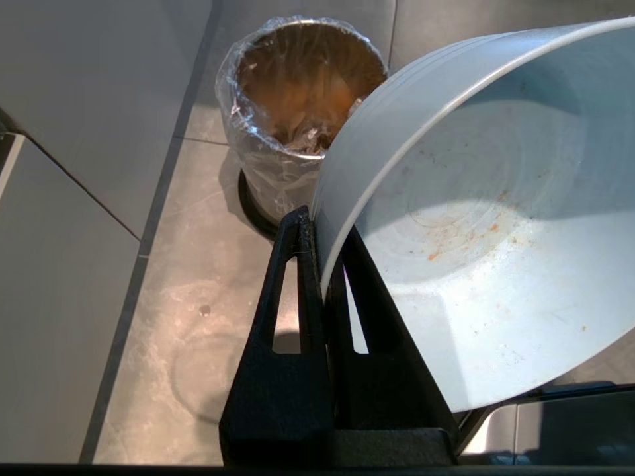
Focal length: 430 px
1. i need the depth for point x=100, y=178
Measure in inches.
18.7
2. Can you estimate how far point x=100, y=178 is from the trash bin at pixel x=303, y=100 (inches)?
13.1
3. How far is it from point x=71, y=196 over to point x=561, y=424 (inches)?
22.5
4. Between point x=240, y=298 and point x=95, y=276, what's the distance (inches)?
10.7
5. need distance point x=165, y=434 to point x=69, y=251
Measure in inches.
14.5
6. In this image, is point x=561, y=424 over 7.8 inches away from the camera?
yes
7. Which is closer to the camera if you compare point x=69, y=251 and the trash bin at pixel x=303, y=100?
point x=69, y=251
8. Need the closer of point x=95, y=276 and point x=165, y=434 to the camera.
point x=95, y=276
